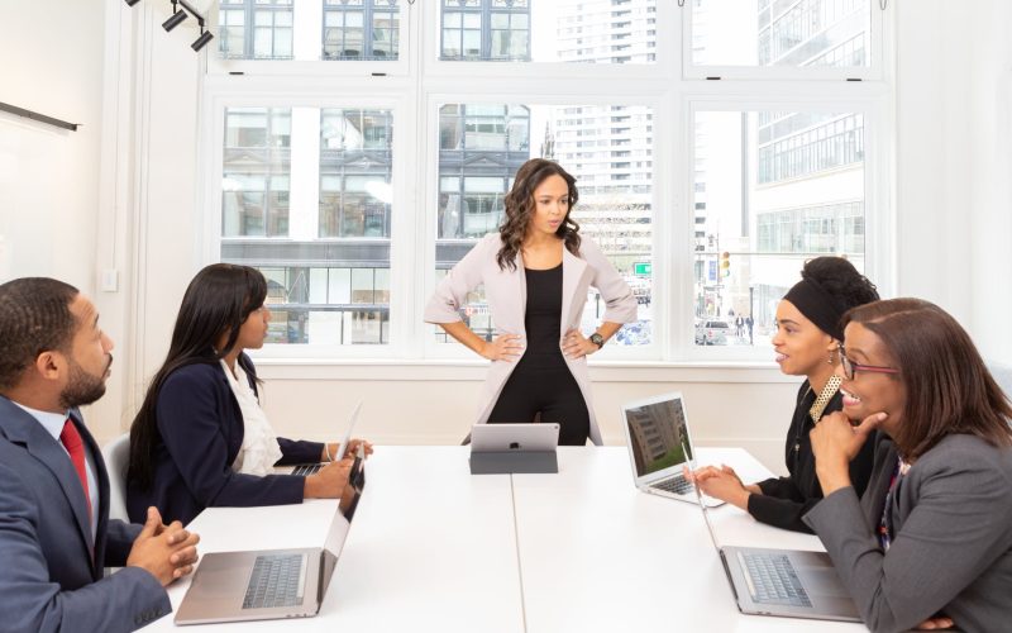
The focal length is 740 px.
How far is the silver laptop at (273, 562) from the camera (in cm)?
131.7
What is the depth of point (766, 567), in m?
1.35
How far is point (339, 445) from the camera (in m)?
2.25
